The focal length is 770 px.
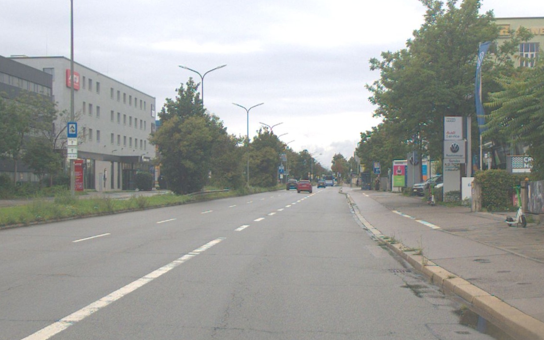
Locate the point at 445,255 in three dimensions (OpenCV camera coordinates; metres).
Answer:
(3.74, 1.76, 16.51)

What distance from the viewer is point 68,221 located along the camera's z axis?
2827 cm

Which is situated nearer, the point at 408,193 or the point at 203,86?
the point at 203,86

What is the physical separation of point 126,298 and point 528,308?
5.50m

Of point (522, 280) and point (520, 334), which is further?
point (522, 280)

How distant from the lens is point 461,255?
16258 millimetres

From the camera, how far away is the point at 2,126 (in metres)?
61.8

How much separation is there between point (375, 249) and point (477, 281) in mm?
7903

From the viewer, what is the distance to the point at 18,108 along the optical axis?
6971 cm

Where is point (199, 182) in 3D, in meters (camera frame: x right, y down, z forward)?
(-5.33, 0.91, 56.41)

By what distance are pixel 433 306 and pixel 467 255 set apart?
19.0 feet

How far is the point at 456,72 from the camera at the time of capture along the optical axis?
44.1 metres

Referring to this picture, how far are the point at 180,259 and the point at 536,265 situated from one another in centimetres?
749

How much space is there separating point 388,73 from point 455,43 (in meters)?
5.37

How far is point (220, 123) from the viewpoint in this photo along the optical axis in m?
56.0

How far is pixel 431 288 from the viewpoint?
12.5 metres

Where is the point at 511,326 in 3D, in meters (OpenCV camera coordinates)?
(2.74, 1.70, 8.72)

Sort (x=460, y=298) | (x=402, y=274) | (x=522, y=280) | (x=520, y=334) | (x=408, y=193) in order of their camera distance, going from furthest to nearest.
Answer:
(x=408, y=193) > (x=402, y=274) > (x=522, y=280) > (x=460, y=298) > (x=520, y=334)

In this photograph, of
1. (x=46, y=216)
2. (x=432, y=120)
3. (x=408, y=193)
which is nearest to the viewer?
(x=46, y=216)

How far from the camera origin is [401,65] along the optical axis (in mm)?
44391

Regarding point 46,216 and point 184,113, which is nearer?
point 46,216

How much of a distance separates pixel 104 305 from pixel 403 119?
36.8 meters

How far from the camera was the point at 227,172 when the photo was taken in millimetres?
74417
